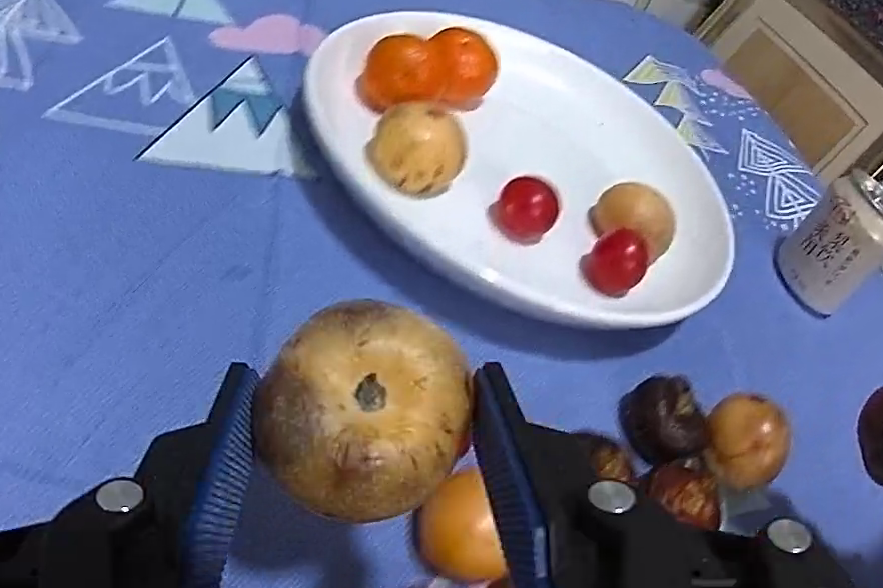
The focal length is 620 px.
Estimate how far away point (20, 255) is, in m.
0.225
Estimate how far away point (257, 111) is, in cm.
32.7
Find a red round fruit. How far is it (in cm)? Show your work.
Pixel: (525, 208)
Endpoints: (505, 234), (546, 183)
Apparent size = sqrt((546 - 505)**2 + (234 - 183)**2) = 65 px
True size ~ 3.2 cm
Distance from the camera = focal length * true size / apparent size = 620 * 3.2 / 65 = 30.5 cm
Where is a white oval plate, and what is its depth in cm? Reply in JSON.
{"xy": [553, 118], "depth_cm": 39.5}
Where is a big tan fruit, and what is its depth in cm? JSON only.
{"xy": [363, 402], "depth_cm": 10.3}
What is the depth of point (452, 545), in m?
0.170
